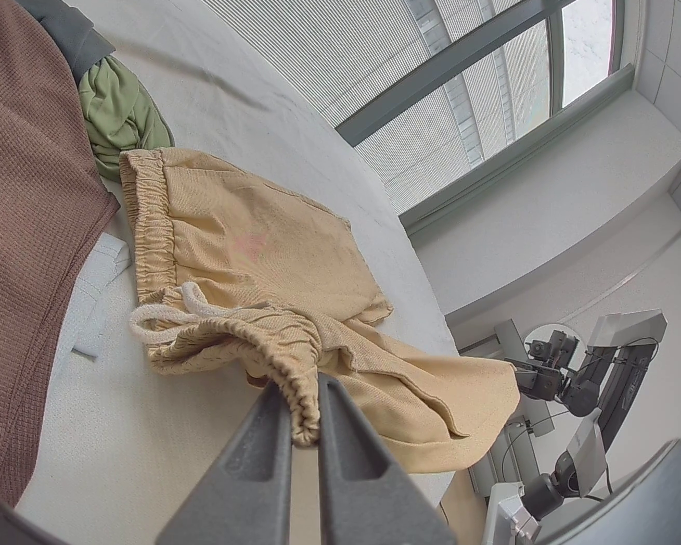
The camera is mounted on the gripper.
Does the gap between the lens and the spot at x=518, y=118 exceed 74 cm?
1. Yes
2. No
1.
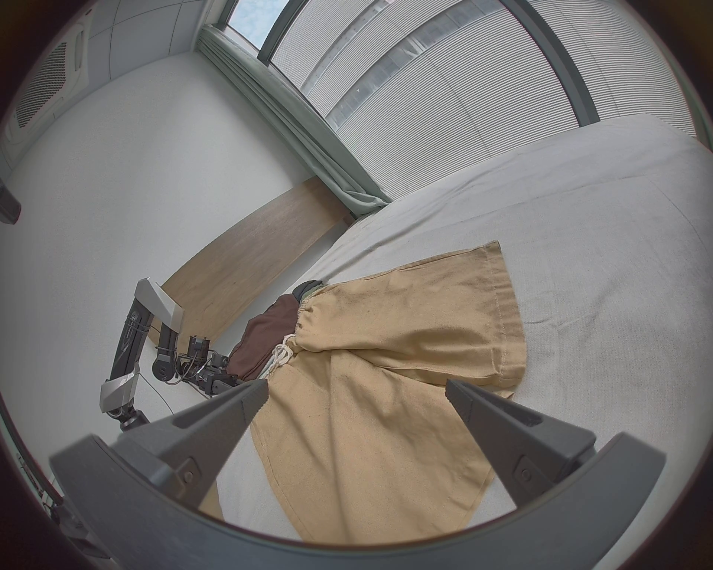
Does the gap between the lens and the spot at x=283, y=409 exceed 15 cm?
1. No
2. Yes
2.
